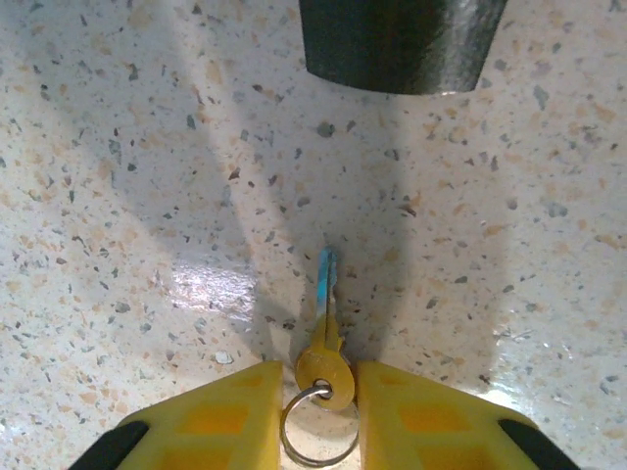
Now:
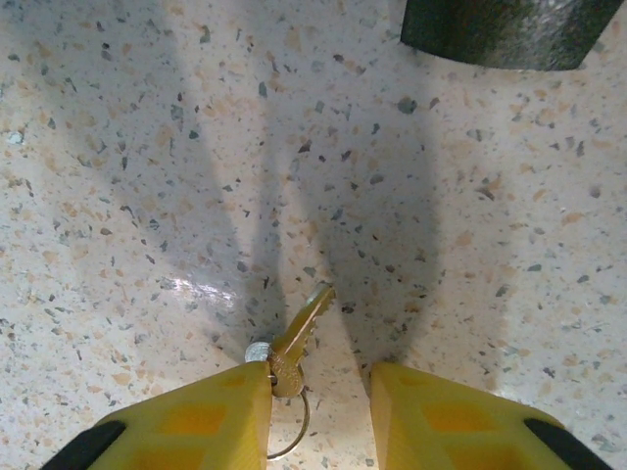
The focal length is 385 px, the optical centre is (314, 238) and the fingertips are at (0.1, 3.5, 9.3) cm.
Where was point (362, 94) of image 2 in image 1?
[283, 121]
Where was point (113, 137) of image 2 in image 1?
[59, 172]
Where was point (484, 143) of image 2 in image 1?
[402, 162]
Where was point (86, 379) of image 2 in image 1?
[56, 399]
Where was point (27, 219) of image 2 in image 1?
out of view
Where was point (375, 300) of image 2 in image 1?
[313, 316]
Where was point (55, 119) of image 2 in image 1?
[4, 158]
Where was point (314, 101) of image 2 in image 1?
[239, 130]
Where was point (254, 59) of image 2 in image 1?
[180, 93]
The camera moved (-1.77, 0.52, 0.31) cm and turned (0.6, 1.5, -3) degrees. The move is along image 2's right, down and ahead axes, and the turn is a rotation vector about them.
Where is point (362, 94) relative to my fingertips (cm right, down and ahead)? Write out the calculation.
Match in image 1: (283, 121)
Lens distortion: small
Without the rotation = (283, 121) rotated by (-0.6, -1.5, 3) degrees = (279, 123)
Parallax in x = 279 - 362 = -83 px
Pixels from centre = 279 - 314 = -35 px
Depth = (focal length * move right - pixels from centre * move ahead) / parallax = (385 * (-1.77) - (-35) * 0.31) / (-83) = (-681.45 - (-10.85)) / (-83) = -670.6 / (-83) = 8.1 cm
Right of the camera = (x - centre x) * depth / focal length = (362 - 314) * 8.1 / 385 = 1.0 cm
Down from the camera = (y - centre y) * depth / focal length = (94 - 238) * 8.1 / 385 = -3.0 cm
Offset = (right, down, depth) - fingertips = (1.0, -3.0, 8.1) - (0.1, 3.5, 9.3) = (0.9, -6.5, -1.2) cm
Would the fingertips close on that exact spot? no
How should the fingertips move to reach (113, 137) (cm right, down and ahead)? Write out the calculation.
Match in image 1: (59, 172)
Lens distortion: small
Without the rotation = (59, 172) rotated by (-0.6, -1.5, 3) degrees = (49, 161)
Parallax in x = 49 - 113 = -64 px
Pixels from centre = 49 - 314 = -265 px
Depth = (focal length * move right - pixels from centre * move ahead) / parallax = (385 * (-1.77) - (-265) * 0.31) / (-64) = (-681.45 - (-82.15)) / (-64) = -599.3 / (-64) = 9.4 cm
Right of the camera = (x - centre x) * depth / focal length = (113 - 314) * 9.4 / 385 = -4.9 cm
Down from the camera = (y - centre y) * depth / focal length = (137 - 238) * 9.4 / 385 = -2.5 cm
Offset = (right, down, depth) - fingertips = (-4.9, -2.5, 9.4) - (0.1, 3.5, 9.3) = (-5.0, -6.0, 0.1) cm
Would the fingertips close on that exact spot? no
